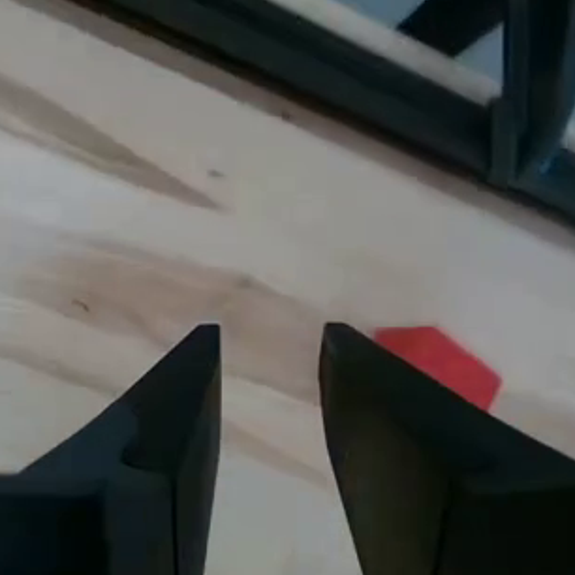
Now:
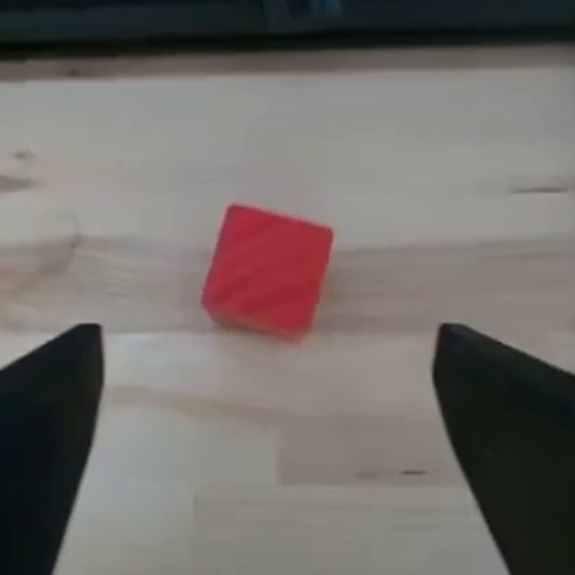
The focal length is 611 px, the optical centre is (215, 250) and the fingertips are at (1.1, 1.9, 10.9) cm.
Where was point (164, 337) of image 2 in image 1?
[290, 399]
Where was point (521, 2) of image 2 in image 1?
out of view
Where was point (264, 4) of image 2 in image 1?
[492, 150]
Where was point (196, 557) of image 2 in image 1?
out of view
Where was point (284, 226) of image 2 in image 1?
[471, 364]
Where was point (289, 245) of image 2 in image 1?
[474, 380]
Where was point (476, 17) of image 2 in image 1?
out of view
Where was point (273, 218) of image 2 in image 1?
[462, 353]
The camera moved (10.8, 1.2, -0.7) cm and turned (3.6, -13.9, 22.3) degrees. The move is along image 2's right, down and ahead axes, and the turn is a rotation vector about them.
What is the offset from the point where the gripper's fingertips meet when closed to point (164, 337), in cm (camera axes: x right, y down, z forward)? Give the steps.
In image 1: (290, 399)
Lens distortion: small
Without the rotation = (290, 399) rotated by (-3.6, 13.9, -22.3) degrees = (512, 378)
Shift in x = 512 - 164 = 348 px
Pixels from centre = 512 - 215 = 297 px
Depth = (focal length * move right - pixels from centre * move ahead) / shift = (611 * 10.8 - 297 * (-0.7)) / 348 = (6598.8 - (-207.9)) / 348 = 6806.7 / 348 = 19.6 cm
Right of the camera = (x - centre x) * depth / focal length = (164 - 215) * 19.6 / 611 = -1.6 cm
Down from the camera = (y - centre y) * depth / focal length = (337 - 250) * 19.6 / 611 = 2.8 cm
Offset = (right, down, depth) - fingertips = (-1.6, 2.8, 19.6) - (1.1, 1.9, 10.9) = (-2.7, 0.9, 8.7) cm
Between the fingers? no
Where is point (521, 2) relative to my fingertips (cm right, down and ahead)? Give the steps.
In image 1: out of view, so can't triangulate
Depth by eye: about 19.9 cm
Right of the camera: about 10.1 cm
Down from the camera: about -8.2 cm
Offset = (right, down, depth) - fingertips = (10.1, -8.2, 19.9) - (1.1, 1.9, 10.9) = (9.0, -10.1, 9.0) cm
Between the fingers? no
